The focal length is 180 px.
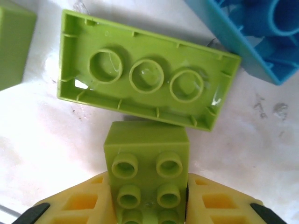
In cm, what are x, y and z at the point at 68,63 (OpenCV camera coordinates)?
(-3.2, -2.0, 7.1)

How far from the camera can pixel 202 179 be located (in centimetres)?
8.0

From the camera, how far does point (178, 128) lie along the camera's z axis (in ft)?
0.259

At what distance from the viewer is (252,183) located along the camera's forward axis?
0.107 metres

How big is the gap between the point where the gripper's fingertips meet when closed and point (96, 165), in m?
0.031

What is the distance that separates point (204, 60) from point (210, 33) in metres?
0.012

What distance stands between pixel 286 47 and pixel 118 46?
0.062 metres

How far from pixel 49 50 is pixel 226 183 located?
4.46 inches

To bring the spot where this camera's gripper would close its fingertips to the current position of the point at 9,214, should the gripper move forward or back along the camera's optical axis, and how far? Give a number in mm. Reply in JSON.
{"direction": "forward", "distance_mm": 19}

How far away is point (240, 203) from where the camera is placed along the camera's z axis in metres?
0.062

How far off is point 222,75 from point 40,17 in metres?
0.077

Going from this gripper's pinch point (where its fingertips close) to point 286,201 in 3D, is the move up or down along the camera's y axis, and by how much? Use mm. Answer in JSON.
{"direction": "down", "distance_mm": 19}

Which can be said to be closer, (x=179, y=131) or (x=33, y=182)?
(x=179, y=131)

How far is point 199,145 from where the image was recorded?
0.316ft

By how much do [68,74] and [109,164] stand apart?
0.129 ft

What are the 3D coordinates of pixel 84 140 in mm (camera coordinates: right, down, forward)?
(-33, 14, 94)

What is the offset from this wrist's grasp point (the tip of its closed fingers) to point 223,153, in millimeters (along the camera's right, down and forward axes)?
(39, -14, 5)

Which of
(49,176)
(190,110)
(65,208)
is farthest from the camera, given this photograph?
(49,176)

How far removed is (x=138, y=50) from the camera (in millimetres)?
71

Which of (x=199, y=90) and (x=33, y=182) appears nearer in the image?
(x=199, y=90)

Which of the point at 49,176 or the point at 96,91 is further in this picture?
the point at 49,176

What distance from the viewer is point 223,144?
96mm

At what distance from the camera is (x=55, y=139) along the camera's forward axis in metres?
0.094

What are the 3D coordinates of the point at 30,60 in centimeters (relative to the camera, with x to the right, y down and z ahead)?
(-5.1, -2.3, 7.8)

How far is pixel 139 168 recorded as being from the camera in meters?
0.072

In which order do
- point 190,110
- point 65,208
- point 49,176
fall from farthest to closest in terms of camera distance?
point 49,176 > point 190,110 > point 65,208
